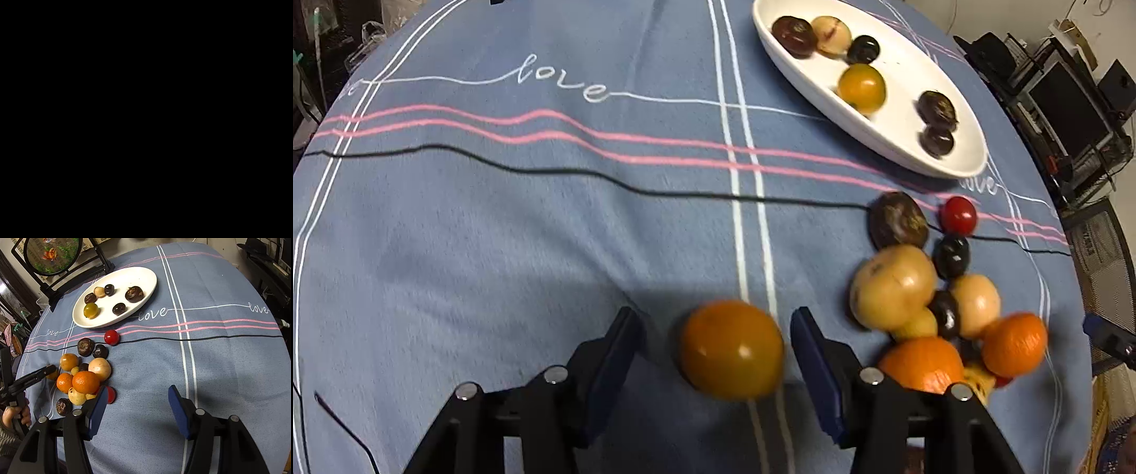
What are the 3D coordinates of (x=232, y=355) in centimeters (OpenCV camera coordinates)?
(13.8, -0.1, 16.4)

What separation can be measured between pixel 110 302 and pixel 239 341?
32.0 centimetres

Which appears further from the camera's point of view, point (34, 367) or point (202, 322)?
point (34, 367)

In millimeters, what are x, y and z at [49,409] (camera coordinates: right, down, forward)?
(-243, 137, 226)

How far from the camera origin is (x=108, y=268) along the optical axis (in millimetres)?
393

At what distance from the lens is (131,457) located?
0.477ft

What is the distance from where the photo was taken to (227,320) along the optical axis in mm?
188

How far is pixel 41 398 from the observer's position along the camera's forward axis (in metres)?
0.248

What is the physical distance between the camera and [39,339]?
14.88 inches

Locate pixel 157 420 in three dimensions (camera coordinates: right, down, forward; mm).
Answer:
(18, 93, 163)

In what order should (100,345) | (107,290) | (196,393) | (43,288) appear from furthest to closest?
(43,288) > (107,290) > (100,345) > (196,393)

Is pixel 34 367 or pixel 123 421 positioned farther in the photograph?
pixel 34 367

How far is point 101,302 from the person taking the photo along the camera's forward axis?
13.00 inches

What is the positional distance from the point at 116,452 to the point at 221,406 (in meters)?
0.176

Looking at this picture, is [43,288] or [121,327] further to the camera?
[43,288]

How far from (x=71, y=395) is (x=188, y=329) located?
9.59 inches

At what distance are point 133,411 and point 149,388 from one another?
0.043 meters

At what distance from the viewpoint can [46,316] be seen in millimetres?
460

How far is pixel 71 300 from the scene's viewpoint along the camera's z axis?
0.421m

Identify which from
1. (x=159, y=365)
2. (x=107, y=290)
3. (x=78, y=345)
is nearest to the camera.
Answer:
(x=159, y=365)

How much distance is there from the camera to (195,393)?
0.538ft

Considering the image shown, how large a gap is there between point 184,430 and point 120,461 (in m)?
0.157

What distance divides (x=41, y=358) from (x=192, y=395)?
45.1 cm
